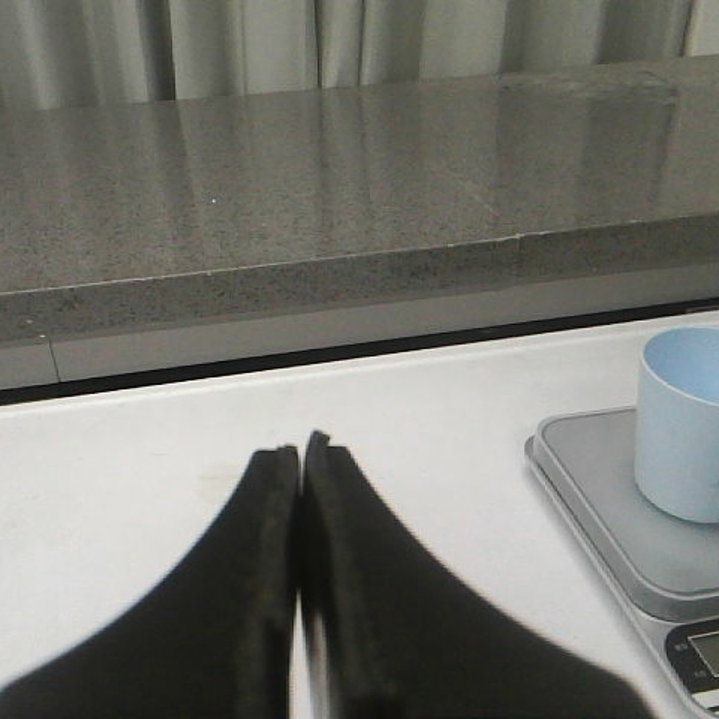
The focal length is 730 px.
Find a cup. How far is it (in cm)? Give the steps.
Location: (706, 433)
Edge pixels: (706, 327), (706, 522)
Apparent size = 522 - 327 = 195 px
Physical size: about 10.2 cm
Distance = focal length * physical size / apparent size = 730 * 10.2 / 195 = 38.2 cm
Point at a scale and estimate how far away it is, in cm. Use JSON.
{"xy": [695, 584], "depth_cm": 35.8}
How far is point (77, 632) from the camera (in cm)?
38.8
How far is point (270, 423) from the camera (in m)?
0.54
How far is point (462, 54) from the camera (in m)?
1.16
